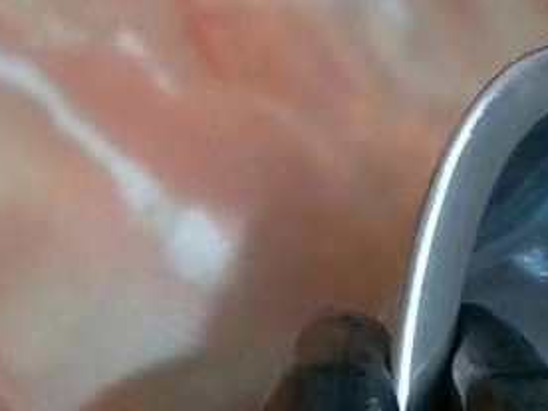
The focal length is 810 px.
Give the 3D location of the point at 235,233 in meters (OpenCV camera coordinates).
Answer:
(-0.007, 0.006, 0.162)

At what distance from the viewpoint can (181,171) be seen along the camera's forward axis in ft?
0.532

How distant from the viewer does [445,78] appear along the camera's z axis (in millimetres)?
255

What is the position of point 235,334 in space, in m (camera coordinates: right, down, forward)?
(-0.007, 0.024, 0.148)

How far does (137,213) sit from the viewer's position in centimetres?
15.0

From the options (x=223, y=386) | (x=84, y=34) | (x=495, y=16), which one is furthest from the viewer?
(x=495, y=16)

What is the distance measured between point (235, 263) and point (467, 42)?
15.9 cm

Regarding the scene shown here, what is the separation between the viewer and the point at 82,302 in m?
0.133

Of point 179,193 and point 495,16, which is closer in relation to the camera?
point 179,193

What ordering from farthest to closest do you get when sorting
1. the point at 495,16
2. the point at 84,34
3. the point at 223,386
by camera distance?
the point at 495,16 → the point at 84,34 → the point at 223,386

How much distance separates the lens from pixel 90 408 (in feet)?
0.403

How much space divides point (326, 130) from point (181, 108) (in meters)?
0.042

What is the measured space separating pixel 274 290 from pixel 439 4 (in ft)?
0.528

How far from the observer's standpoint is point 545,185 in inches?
6.09

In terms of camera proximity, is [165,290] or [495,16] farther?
[495,16]

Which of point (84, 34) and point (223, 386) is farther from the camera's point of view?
point (84, 34)

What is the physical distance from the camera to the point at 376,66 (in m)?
0.231

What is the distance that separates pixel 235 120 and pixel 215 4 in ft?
0.114

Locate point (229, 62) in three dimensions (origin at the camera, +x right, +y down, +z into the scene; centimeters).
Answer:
(-1.0, -3.2, 19.0)

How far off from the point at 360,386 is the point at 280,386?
1.0cm

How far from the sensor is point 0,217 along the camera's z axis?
13.3 centimetres

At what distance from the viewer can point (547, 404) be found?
2.72 inches
